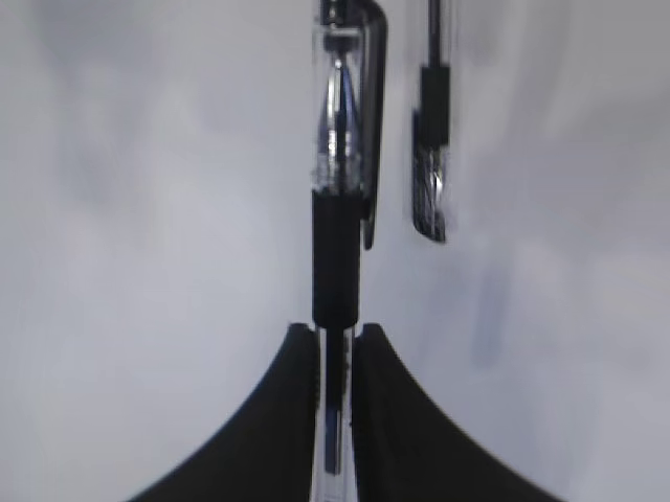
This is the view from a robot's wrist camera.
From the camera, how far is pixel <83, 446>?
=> 24.1 centimetres.
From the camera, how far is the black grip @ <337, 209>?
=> 9.3 centimetres.
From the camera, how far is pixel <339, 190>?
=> 9.2 centimetres.
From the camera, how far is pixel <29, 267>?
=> 21.2 centimetres.
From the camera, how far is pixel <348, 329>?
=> 10.4 centimetres.
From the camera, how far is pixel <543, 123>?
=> 19.0 centimetres.
